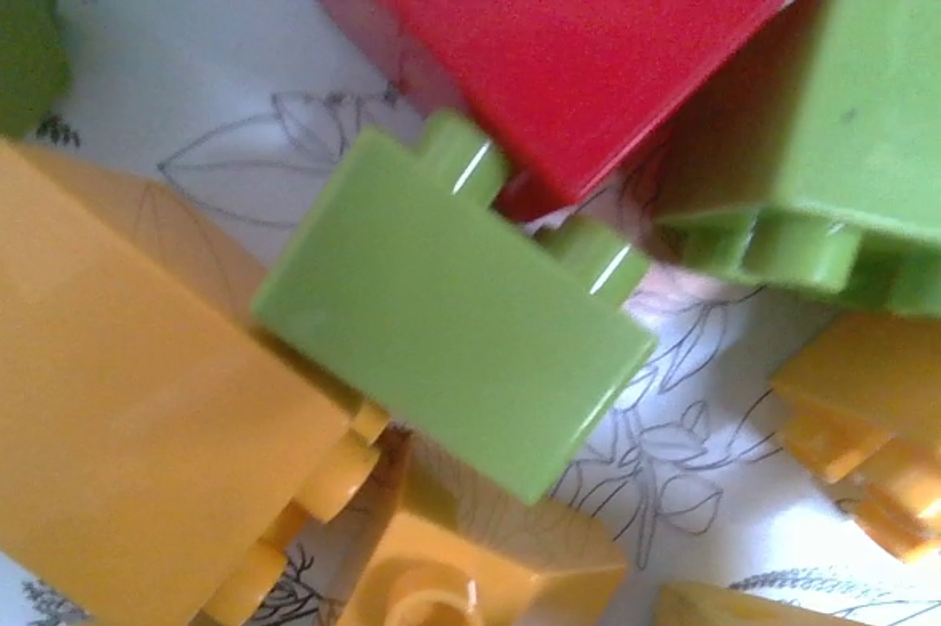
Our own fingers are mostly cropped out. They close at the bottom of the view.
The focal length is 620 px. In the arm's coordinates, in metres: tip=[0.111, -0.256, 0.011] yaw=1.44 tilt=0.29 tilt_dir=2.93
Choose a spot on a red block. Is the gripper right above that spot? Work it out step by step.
Red block: pixel (569, 80)
Where the gripper would land: (447, 611)
Gap right in the image ≈ 0.010 m
Gap up in the image ≈ 0.065 m
Image right, in the arm's axes = (cos(yaw), sin(yaw)) = (cos(1.44), sin(1.44)) = (0.130, 0.991)
Image up, in the arm's axes = (-sin(yaw), cos(yaw)) = (-0.991, 0.130)
Move = gap right * image right + gap up * image up = 0.010 * (0.130, 0.991) + 0.065 * (-0.991, 0.130) = (-0.063, 0.018) m
New position = tip + move = (0.111, -0.256) + (-0.063, 0.018) = (0.048, -0.238) m
Length of the move = sqrt((-0.063)^2 + 0.018^2) = 0.066 m
Lined up (within 0.02 m)? 0.066 >= 0.02, so no
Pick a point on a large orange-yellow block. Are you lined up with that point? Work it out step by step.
Large orange-yellow block: pixel (481, 590)
Where the gripper would land: (447, 611)
Gap right in the image ≈ 0.003 m
Gap up in the image ≈ 0.017 m
Image right, in the arm's axes = (cos(yaw), sin(yaw)) = (cos(1.44), sin(1.44)) = (0.130, 0.991)
Image up, in the arm's axes = (-sin(yaw), cos(yaw)) = (-0.991, 0.130)
Move = gap right * image right + gap up * image up = 0.003 * (0.130, 0.991) + 0.017 * (-0.991, 0.130) = (-0.016, 0.005) m
New position = tip + move = (0.111, -0.256) + (-0.016, 0.005) = (0.095, -0.251) m
Length of the move = sqrt((-0.016)^2 + 0.005^2) = 0.017 m
Lined up (within 0.02 m)? 0.017 < 0.02, so yes
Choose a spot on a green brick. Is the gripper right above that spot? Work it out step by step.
Green brick: pixel (488, 334)
Where the gripper would land: (447, 611)
Gap right in the image ≈ 0.003 m
Gap up in the image ≈ 0.045 m
Image right, in the arm's axes = (cos(yaw), sin(yaw)) = (cos(1.44), sin(1.44)) = (0.130, 0.991)
Image up, in the arm's axes = (-sin(yaw), cos(yaw)) = (-0.991, 0.130)
Move = gap right * image right + gap up * image up = 0.003 * (0.130, 0.991) + 0.045 * (-0.991, 0.130) = (-0.044, 0.009) m
New position = tip + move = (0.111, -0.256) + (-0.044, 0.009) = (0.067, -0.247) m
Length of the move = sqrt((-0.044)^2 + 0.009^2) = 0.045 m
Lined up (within 0.02 m)? 0.045 >= 0.02, so no
